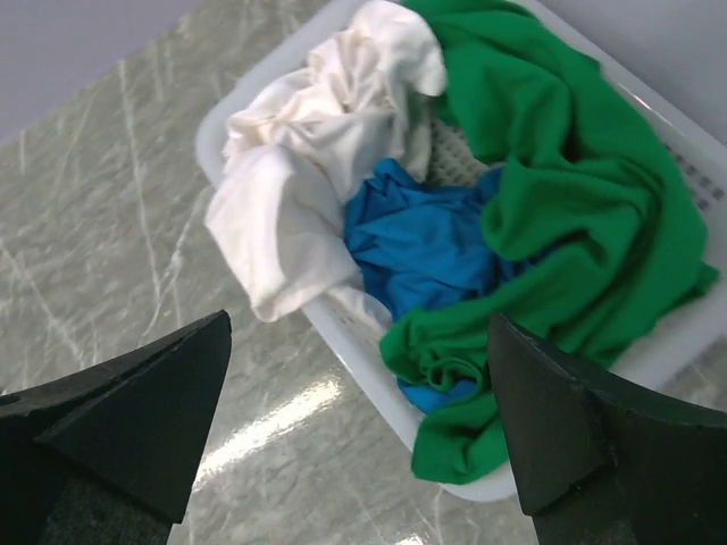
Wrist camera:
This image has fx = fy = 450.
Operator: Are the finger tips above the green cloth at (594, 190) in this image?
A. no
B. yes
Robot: A. no
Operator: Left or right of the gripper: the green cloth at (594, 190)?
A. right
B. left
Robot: A. right
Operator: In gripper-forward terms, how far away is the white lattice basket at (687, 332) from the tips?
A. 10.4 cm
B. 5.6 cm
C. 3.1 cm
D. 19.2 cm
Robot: B. 5.6 cm
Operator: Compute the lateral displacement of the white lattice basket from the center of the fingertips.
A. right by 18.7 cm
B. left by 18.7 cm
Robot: A. right by 18.7 cm
